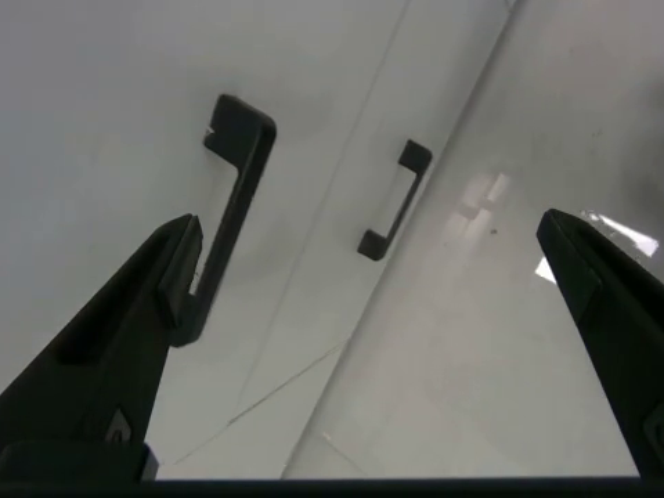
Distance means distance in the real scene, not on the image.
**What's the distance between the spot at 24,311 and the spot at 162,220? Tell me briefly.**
About 52 mm.

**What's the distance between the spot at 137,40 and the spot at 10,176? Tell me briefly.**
About 50 mm.

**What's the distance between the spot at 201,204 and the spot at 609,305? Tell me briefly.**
About 145 mm.

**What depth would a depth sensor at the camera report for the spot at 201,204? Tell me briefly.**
The camera is 184 mm from the spot at 201,204.

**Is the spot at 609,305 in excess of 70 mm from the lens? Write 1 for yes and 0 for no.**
1

